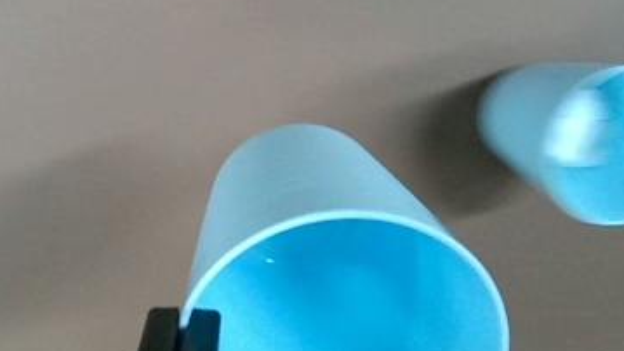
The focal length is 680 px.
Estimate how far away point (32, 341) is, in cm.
37.9
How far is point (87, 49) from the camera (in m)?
0.348
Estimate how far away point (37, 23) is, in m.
0.343
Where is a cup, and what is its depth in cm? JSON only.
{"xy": [614, 138], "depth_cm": 34.7}
